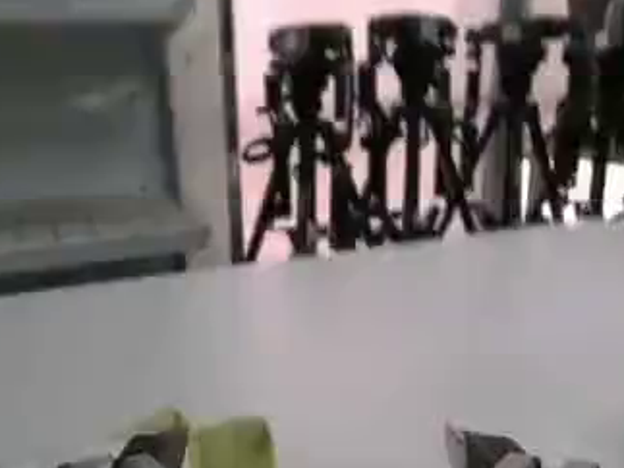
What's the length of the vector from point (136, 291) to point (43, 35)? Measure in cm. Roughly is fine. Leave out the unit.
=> 88
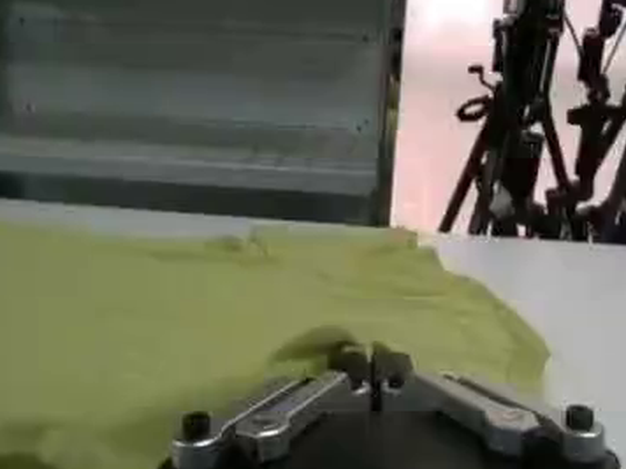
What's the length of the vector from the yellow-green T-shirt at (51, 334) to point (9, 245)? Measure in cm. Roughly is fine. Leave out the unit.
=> 17
